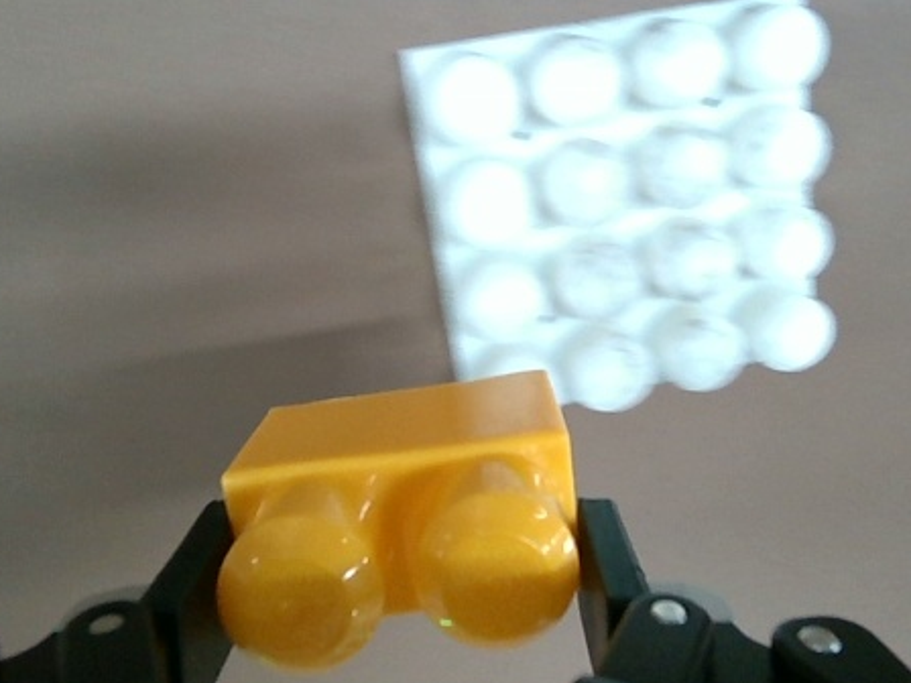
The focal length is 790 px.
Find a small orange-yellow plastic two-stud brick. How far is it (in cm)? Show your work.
Location: (413, 499)
Opposite edges: (235, 543), (574, 501)
Span in pixels = √((574 - 235)² + (543 - 501)²) = 342 px
Actual span ≈ 5.9 cm
Depth = focal length · actual span / span in pixels = 790 · 5.9 / 342 = 13.6 cm
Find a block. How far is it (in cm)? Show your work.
Location: (631, 240)
Opposite edges: (432, 242), (814, 181)
Span in pixels = √((814 - 432)² + (242 - 181)²) = 387 px
Actual span ≈ 12.3 cm
Depth = focal length · actual span / span in pixels = 790 · 12.3 / 387 = 25.1 cm
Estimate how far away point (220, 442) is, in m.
0.266
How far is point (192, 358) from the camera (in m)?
0.257
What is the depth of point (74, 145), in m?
0.234
